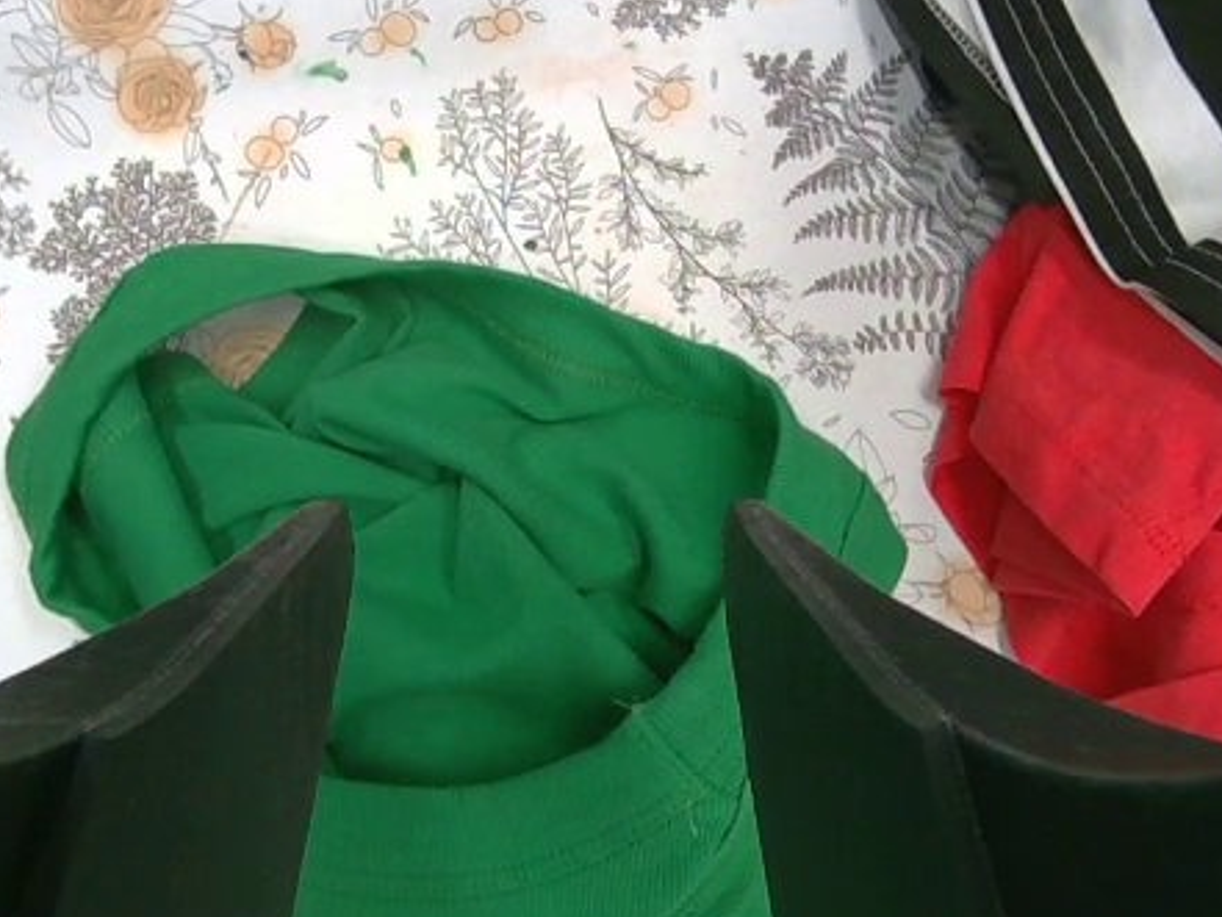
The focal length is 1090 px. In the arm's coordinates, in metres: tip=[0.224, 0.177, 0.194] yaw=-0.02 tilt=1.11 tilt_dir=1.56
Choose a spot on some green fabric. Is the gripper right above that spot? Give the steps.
Green fabric: at (533, 868)
Where the gripper would land: (541, 583)
Offset right in the picture ≈ -0.001 m
Offset up in the picture ≈ -0.063 m
Picture right, in the arm's axes = (cos(yaw), sin(yaw)) = (cos(-0.02), sin(-0.02)) = (1.000, -0.020)
Picture up, in the arm's axes = (-sin(yaw), cos(yaw)) = (0.020, 1.000)
Move = offset right × picture right + offset up × picture up = -0.001 × (1.000, -0.020) + (-0.063) × (0.020, 1.000) = (-0.002, -0.063) m
New position = tip + move = (0.224, 0.177) + (-0.002, -0.063) = (0.222, 0.114) m
Length of the move = √((-0.002)² + (-0.063)²) = 0.063 m
Lined up (within 0.02 m)? 0.063 ≥ 0.02, so no
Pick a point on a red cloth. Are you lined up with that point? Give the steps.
Red cloth: at (1187, 563)
Where the gripper would land: (541, 583)
Offset right in the picture ≈ 0.162 m
Offset up in the picture ≈ 0.005 m
Picture right, in the arm's axes = (cos(yaw), sin(yaw)) = (cos(-0.02), sin(-0.02)) = (1.000, -0.020)
Picture up, in the arm's axes = (-sin(yaw), cos(yaw)) = (0.020, 1.000)
Move = offset right × picture right + offset up × picture up = 0.162 × (1.000, -0.020) + 0.005 × (0.020, 1.000) = (0.162, 0.002) m
New position = tip + move = (0.224, 0.177) + (0.162, 0.002) = (0.386, 0.179) m
Length of the move = √(0.162² + 0.002²) = 0.162 m
Lined up (within 0.02 m)? 0.162 ≥ 0.02, so no
